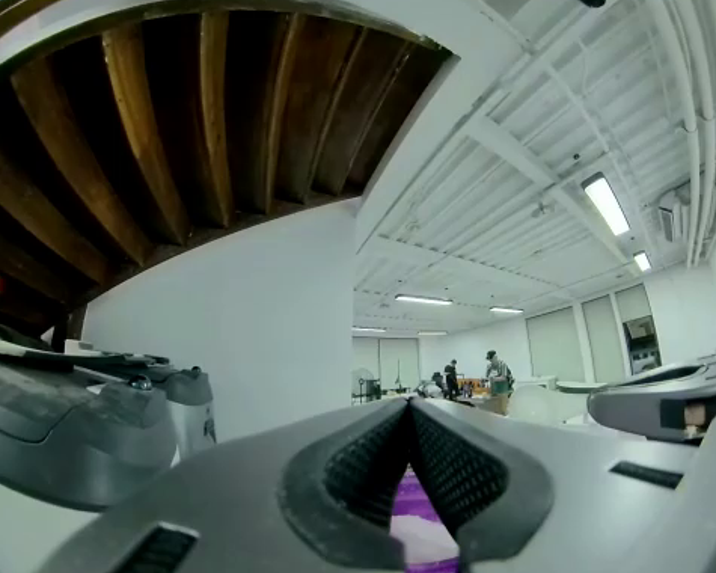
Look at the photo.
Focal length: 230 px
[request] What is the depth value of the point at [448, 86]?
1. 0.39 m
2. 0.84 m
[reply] 2
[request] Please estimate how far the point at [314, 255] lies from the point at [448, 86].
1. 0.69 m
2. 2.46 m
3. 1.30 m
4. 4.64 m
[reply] 3
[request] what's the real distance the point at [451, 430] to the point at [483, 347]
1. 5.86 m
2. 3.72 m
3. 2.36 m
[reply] 1
